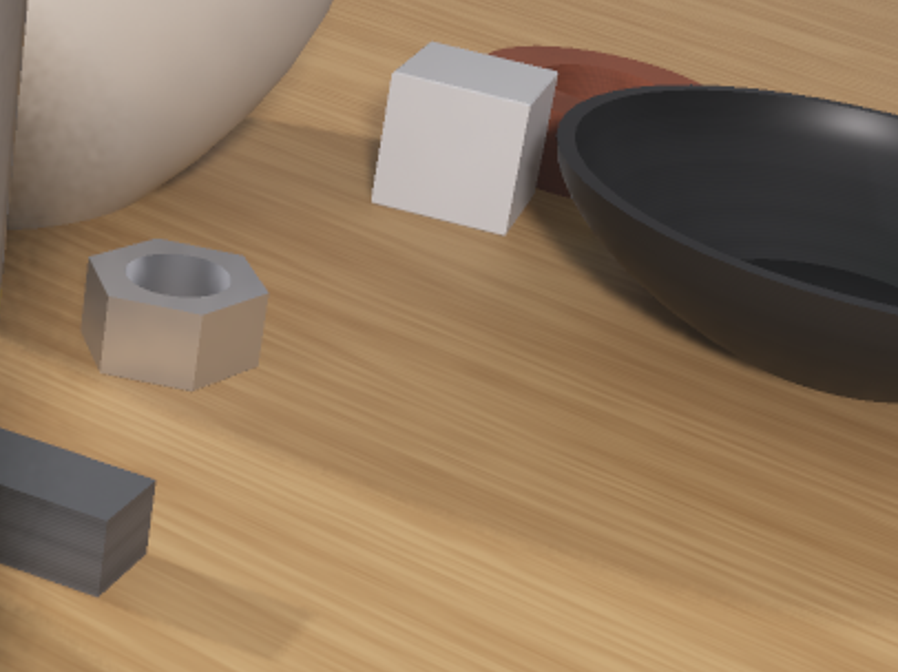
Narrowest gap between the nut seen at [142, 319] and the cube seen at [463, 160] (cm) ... 7.2 cm
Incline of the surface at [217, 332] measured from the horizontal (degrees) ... 90°
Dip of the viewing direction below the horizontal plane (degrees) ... 25°
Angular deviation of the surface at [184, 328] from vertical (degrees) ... 0°
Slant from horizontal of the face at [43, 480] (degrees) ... 0°
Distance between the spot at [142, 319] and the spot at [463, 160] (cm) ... 10.2 cm
